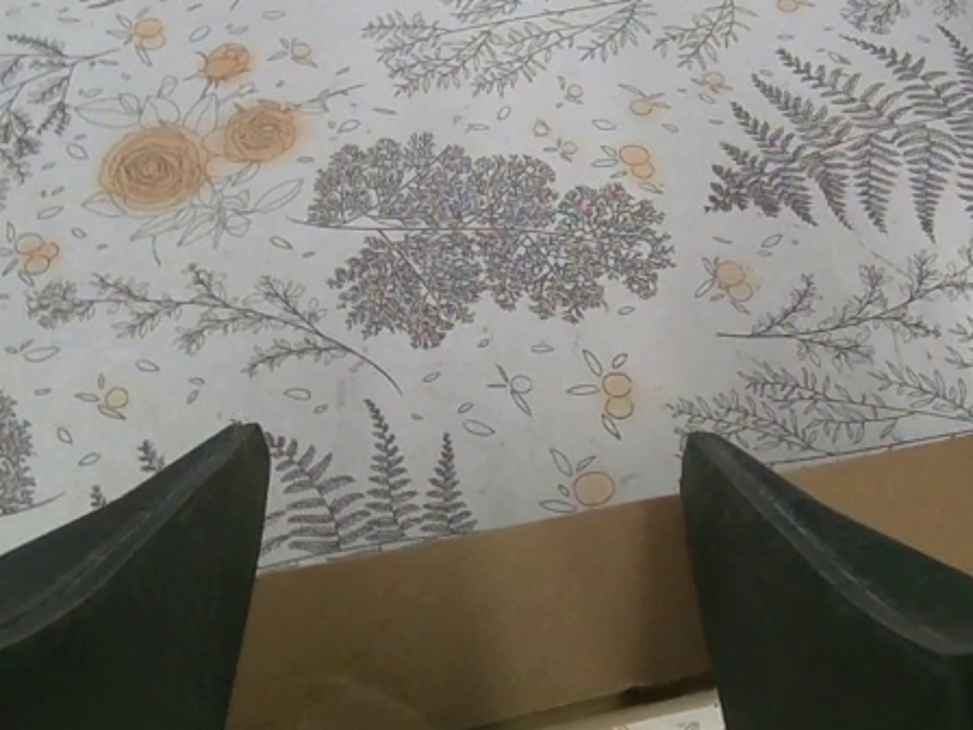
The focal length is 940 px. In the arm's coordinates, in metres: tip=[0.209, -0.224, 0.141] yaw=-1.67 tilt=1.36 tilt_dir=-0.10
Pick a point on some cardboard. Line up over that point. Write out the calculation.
Cardboard: at (511, 631)
Spot straight below the gripper: (471, 621)
Error right in the image ≈ 0.006 m
Error up in the image ≈ -0.027 m
Image right, in the arm's axes = (cos(yaw), sin(yaw)) = (cos(-1.67), sin(-1.67)) = (-0.099, -0.995)
Image up, in the arm's axes = (-sin(yaw), cos(yaw)) = (0.995, -0.099)
Move = error right × image right + error up × image up = 0.006 × (-0.099, -0.995) + (-0.027) × (0.995, -0.099) = (-0.027, -0.003) m
Target = tip + move = (0.209, -0.224) + (-0.027, -0.003) = (0.182, -0.227) m
Length of the move = √((-0.027)² + (-0.003)²) = 0.027 m
Lined up before moving (within 0.02 m)? 0.027 ≥ 0.02, so no
